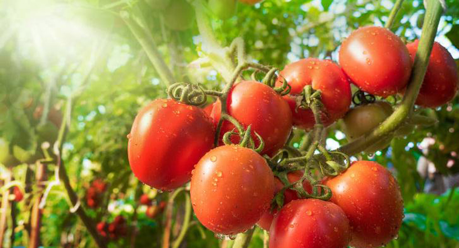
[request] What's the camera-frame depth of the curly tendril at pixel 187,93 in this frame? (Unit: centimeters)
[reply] About 45.2 cm.
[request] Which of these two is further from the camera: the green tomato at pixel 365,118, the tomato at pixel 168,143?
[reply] My answer is the green tomato.
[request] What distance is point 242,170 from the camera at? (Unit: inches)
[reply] 16.0 in, roughly.
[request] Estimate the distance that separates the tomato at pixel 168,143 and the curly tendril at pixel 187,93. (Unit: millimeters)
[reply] approx 42 mm
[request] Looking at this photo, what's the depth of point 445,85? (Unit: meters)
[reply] It's 0.511 m away.
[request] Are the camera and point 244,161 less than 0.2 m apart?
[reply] No
